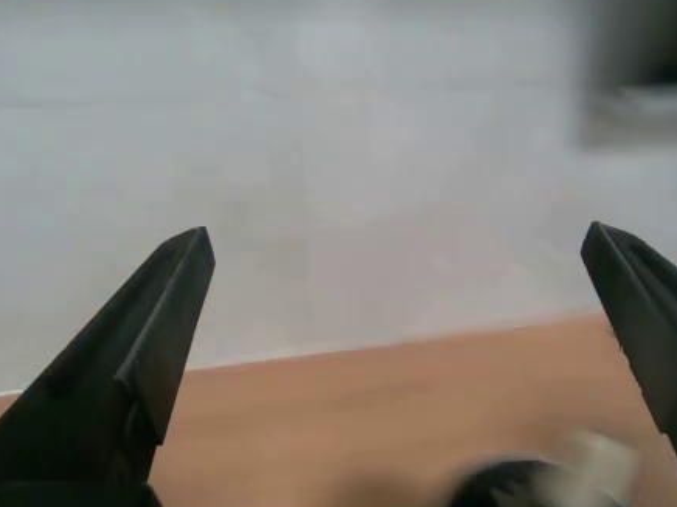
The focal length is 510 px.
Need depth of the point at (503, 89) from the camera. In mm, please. Around 686mm.
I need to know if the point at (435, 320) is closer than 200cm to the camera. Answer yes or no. Yes
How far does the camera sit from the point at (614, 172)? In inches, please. It's roughly 31.0in from the lens.
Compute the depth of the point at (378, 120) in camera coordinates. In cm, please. 67.2cm, roughly.
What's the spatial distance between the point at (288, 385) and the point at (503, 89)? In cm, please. My estimate is 51.9cm.
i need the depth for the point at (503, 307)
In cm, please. Its depth is about 87.0cm.
